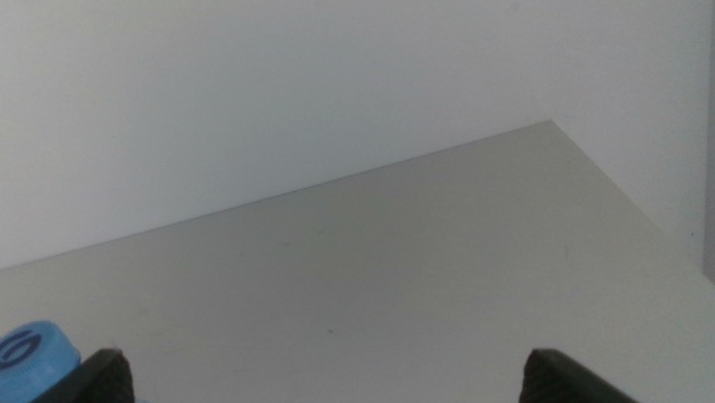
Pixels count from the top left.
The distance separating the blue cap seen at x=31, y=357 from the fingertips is 137 mm.
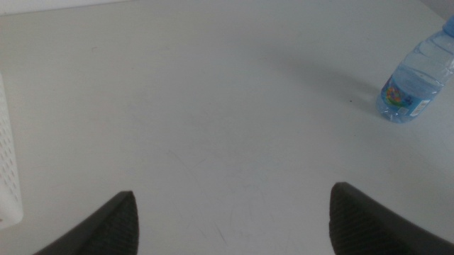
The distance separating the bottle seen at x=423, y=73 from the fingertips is 391 mm.
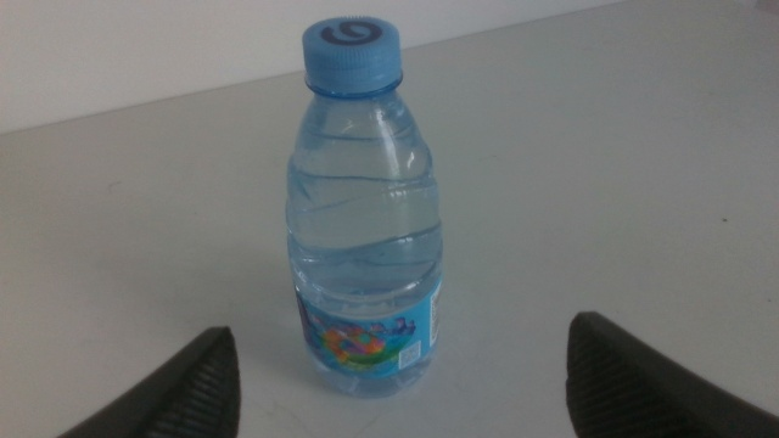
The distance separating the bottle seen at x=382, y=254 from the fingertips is 82 mm.
